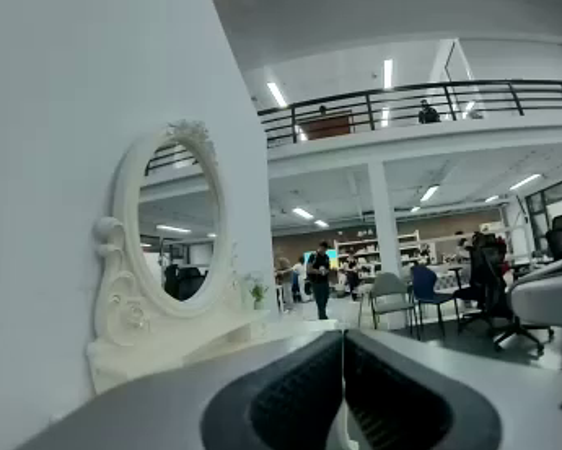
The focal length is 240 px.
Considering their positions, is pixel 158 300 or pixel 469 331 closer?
pixel 158 300

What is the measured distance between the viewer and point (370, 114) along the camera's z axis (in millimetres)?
3801

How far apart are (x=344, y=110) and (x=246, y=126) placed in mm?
3245

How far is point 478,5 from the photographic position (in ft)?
8.927

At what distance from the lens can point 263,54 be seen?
466.4cm

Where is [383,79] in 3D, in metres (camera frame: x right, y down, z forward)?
(2.312, -3.484, 4.848)

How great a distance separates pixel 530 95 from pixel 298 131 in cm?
451.5

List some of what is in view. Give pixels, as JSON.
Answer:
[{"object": "mirror", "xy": [176, 233]}]

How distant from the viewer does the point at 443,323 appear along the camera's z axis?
9.985 ft

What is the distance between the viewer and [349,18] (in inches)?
147.52

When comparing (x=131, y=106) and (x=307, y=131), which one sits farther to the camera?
(x=307, y=131)

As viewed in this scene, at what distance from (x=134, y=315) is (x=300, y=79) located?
6.019m

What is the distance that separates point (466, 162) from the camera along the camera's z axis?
10.811ft

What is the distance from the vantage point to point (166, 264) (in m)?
0.814

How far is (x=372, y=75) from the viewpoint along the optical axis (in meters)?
4.853

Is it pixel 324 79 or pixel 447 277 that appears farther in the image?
pixel 324 79

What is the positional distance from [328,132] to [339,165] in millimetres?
757

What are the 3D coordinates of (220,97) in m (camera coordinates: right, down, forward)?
(-0.353, -0.690, 1.260)
